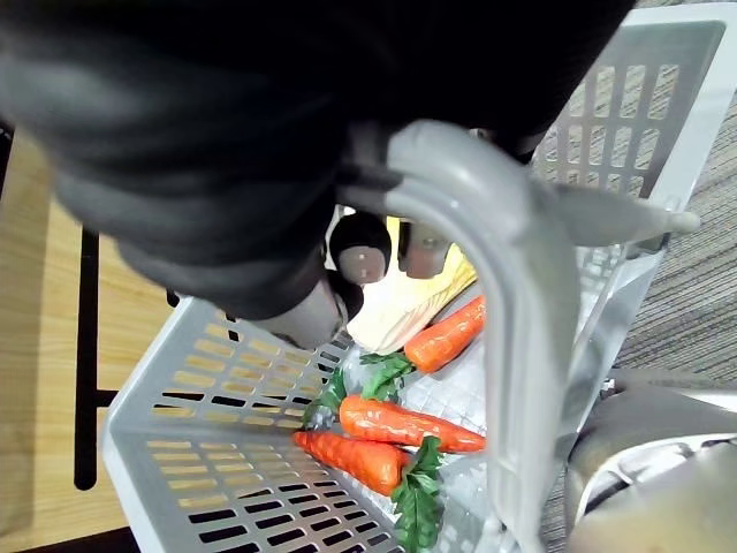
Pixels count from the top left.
> i need the depth for the pale yellowish vegetable @ [405, 313]
Answer in mm. Number only.
335
> camera-to-spot at pixel [198, 354] minus camera-to-spot at pixel [244, 254]? Answer in mm. Number only.
234
> Of the spot at pixel [654, 260] and the spot at pixel [358, 522], which one is farther from the camera?
spot at pixel [358, 522]
> Measure the spot at pixel [654, 260] to the pale yellowish vegetable @ [405, 313], straight line. Answer in mm. Number only.
206
